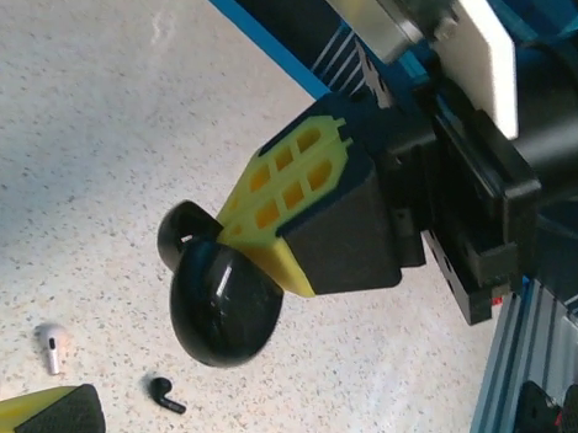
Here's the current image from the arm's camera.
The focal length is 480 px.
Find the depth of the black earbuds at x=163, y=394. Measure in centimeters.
around 33.7 cm
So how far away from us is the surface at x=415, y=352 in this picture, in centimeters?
around 49.3 cm
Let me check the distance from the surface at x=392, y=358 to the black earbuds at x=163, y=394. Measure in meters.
around 0.236 m
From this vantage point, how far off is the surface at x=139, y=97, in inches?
around 20.5 in
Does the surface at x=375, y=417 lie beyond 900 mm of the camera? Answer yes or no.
no
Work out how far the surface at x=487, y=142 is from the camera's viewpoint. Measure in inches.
around 5.2 in
